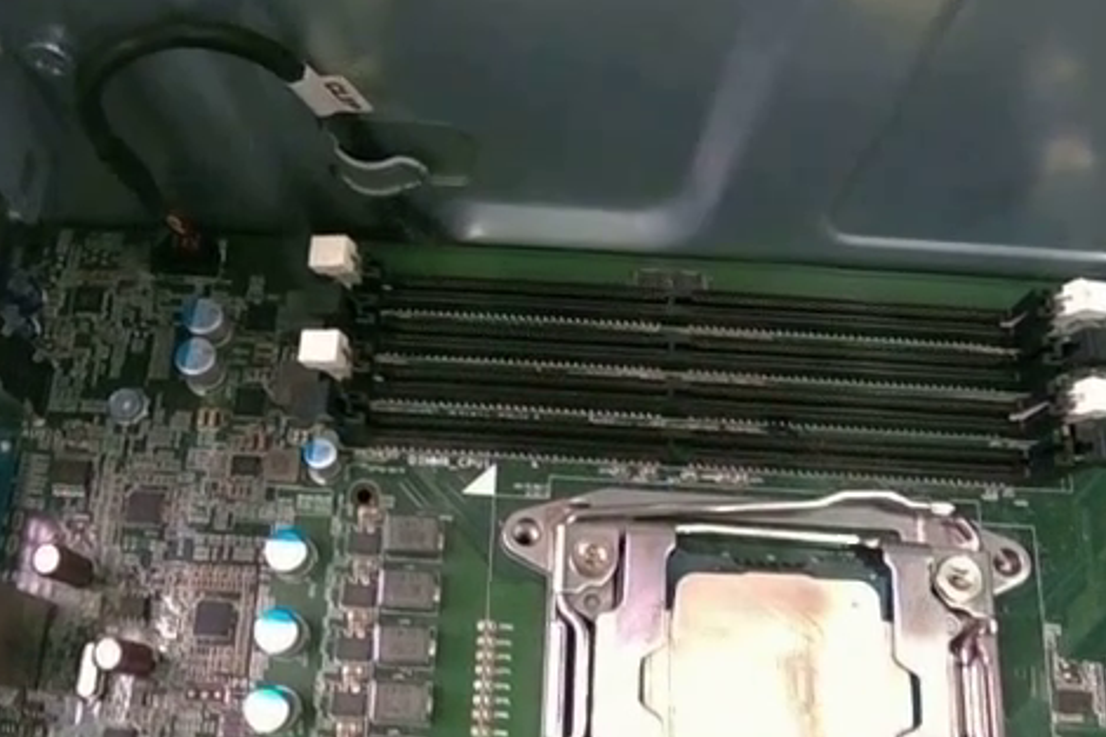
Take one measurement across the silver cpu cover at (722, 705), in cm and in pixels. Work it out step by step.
True span ~ 8.3 cm
Opposite edges: (545, 704), (1002, 708)
Span in pixels = sqrt((1002 - 545)**2 + (708 - 704)**2) = 457 px
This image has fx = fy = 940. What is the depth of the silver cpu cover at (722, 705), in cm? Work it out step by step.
Depth = focal length * true span / span in pixels = 940 * 8.3 / 457 = 17.1 cm
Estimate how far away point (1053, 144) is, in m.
0.160
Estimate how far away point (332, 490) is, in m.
0.184
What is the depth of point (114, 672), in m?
0.167
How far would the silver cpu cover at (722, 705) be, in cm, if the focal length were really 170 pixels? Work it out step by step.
Depth = focal length * true span / span in pixels = 170 * 8.3 / 457 = 3.1 cm
